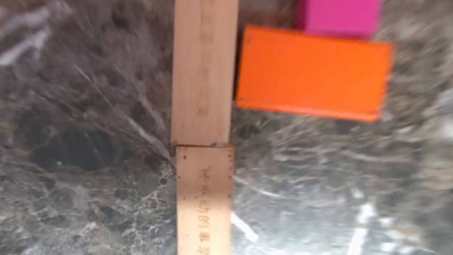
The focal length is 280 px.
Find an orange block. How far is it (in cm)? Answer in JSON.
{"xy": [309, 75], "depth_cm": 11.5}
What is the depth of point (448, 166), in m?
0.141
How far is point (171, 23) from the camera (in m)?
0.123
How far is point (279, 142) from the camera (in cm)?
13.6
